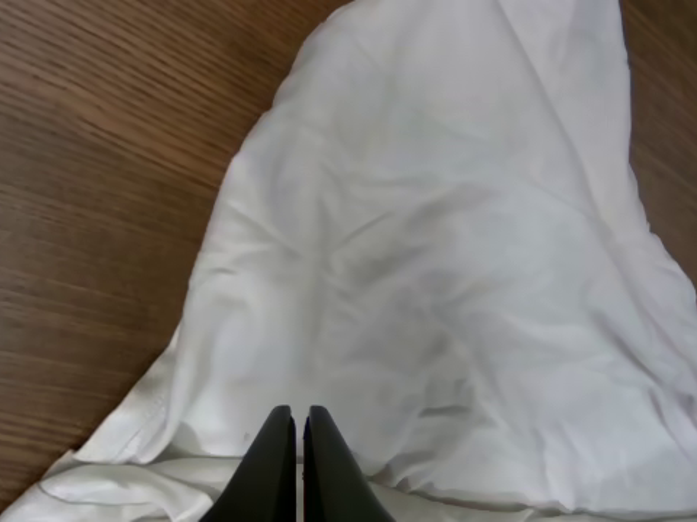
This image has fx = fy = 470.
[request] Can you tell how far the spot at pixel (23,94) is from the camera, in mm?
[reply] About 143 mm from the camera.
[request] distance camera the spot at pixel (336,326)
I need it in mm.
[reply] Its depth is about 225 mm.
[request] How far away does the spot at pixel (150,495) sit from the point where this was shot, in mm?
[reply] Looks like 204 mm.
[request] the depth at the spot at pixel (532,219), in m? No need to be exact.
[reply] Roughly 0.24 m from the viewpoint.
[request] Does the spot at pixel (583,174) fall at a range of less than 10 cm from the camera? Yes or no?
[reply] No
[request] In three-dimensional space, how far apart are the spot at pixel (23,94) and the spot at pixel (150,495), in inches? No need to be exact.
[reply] Just about 7 in.
